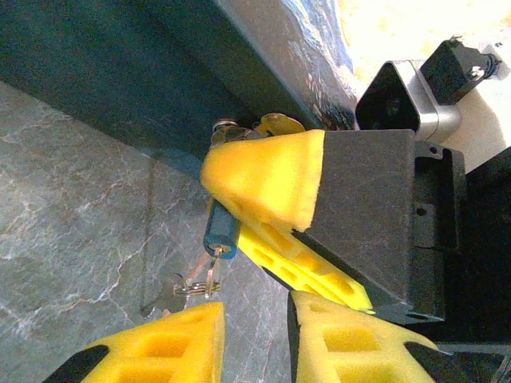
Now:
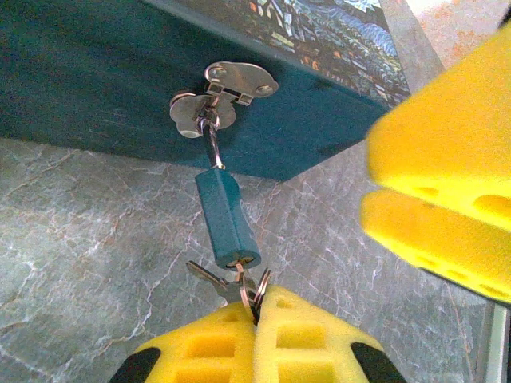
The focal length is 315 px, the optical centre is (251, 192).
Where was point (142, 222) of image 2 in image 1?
[129, 197]
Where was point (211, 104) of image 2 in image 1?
moved
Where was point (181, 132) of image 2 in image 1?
moved
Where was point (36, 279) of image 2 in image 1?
[27, 220]
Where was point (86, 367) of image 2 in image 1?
[52, 319]
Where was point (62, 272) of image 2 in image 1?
[51, 221]
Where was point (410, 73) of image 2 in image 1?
hidden
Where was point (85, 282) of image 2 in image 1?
[69, 237]
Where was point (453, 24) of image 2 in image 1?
hidden
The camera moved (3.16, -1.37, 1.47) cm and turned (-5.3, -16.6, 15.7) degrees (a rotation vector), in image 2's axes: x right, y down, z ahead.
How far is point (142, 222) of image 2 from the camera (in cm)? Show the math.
In image 1: (129, 197)
Lens distortion: small
Corrected for the turn = (129, 197) rotated by (5.3, 16.6, -15.7) degrees = (226, 187)
Shift in x = 226 − 142 = 84 px
Pixels from centre = 226 − 251 = -25 px
Depth = (focal length × move right − pixels from centre × move ahead) / shift = (315 × 3.16 − (-25) × 1.47) / 84 = (995.4 − (-36.75)) / 84 = 1032.15 / 84 = 12.3 cm
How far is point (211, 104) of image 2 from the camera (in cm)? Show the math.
In image 1: it moved, so can't triangulate
Depth ≈ 9.4 cm
